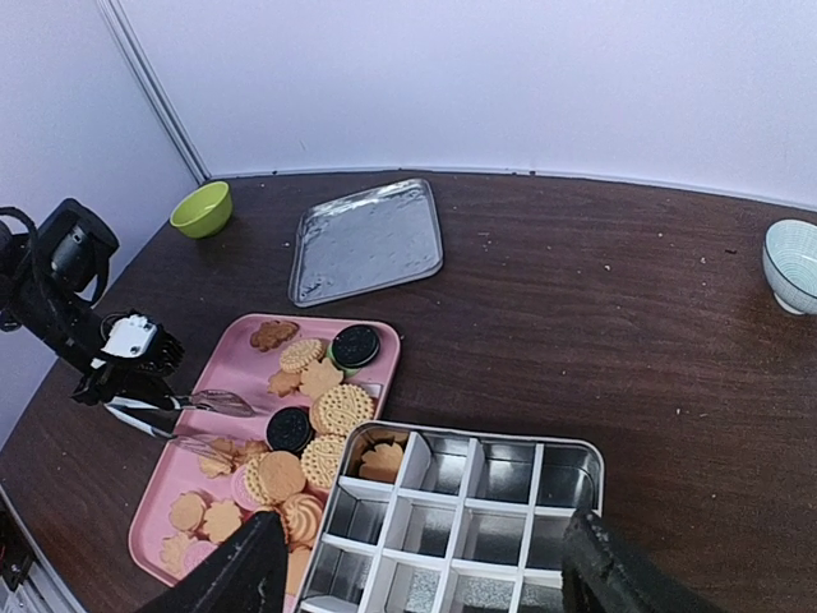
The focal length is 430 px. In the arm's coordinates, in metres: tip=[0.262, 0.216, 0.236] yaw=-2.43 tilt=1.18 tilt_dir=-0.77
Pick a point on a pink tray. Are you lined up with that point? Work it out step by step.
Pink tray: pixel (239, 369)
Spot straight below the gripper: (491, 592)
Gap right in the image ≈ -0.250 m
Gap up in the image ≈ 0.230 m
Image right, in the arm's axes = (cos(yaw), sin(yaw)) = (cos(-2.43), sin(-2.43)) = (-0.757, -0.653)
Image up, in the arm's axes = (-sin(yaw), cos(yaw)) = (0.653, -0.757)
Move = gap right * image right + gap up * image up = -0.250 * (-0.757, -0.653) + 0.230 * (0.653, -0.757) = (0.339, -0.011) m
New position = tip + move = (0.262, 0.216) + (0.339, -0.011) = (0.601, 0.205) m
Length of the move = sqrt(0.339^2 + (-0.011)^2) = 0.339 m
Lined up (within 0.02 m)? 0.339 >= 0.02, so no
